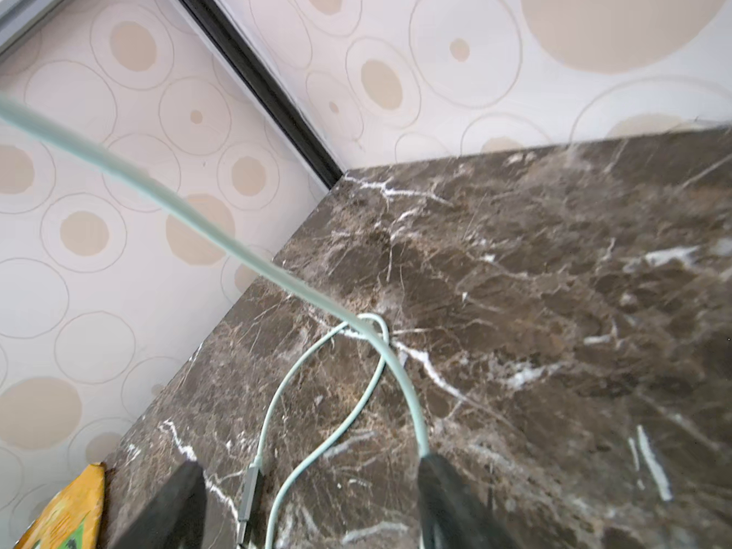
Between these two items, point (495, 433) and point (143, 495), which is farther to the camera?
point (143, 495)

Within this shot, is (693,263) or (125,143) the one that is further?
(125,143)

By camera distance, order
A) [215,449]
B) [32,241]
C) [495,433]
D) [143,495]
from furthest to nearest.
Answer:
1. [32,241]
2. [143,495]
3. [215,449]
4. [495,433]

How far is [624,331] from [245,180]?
20.51 inches

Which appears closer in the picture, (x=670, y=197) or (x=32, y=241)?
(x=670, y=197)

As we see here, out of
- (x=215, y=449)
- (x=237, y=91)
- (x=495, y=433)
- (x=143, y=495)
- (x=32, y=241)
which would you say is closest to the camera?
(x=495, y=433)

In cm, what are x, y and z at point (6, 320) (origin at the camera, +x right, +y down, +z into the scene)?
(-48.2, 5.8, 42.8)

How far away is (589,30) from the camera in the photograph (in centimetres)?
25.5

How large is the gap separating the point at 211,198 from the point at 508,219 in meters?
0.437

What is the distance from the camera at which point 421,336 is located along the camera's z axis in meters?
0.274

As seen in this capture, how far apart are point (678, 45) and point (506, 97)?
11.3 cm

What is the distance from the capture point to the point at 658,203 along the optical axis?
0.235 meters

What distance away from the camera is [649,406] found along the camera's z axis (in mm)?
176

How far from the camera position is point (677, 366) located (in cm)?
18.0

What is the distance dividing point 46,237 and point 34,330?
123mm

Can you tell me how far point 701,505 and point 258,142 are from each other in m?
0.585

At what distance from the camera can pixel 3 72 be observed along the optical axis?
1.268 feet

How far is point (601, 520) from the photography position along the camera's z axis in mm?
160

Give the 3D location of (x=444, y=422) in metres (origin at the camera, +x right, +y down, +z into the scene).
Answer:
(0.043, 0.079, 0.222)

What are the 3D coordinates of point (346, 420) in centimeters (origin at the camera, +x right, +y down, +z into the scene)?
(-1.5, 9.5, 26.0)

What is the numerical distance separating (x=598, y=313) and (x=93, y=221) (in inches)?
22.40

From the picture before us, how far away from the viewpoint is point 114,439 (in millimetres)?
528

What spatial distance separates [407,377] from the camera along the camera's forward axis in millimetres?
252
